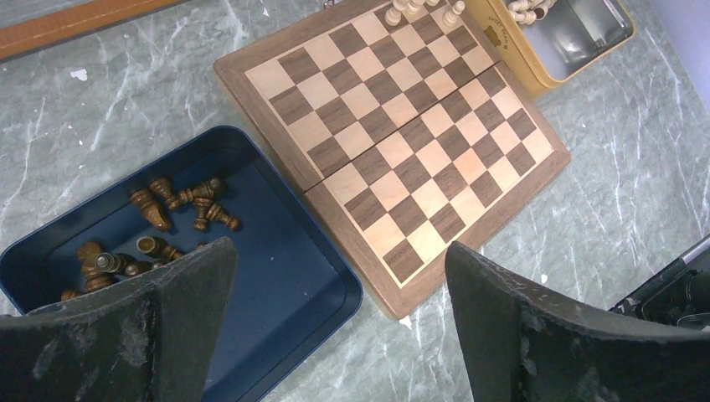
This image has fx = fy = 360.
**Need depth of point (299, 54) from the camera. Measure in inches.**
13.7 inches

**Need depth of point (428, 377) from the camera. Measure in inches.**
13.7 inches

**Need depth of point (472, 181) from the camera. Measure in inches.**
14.8 inches

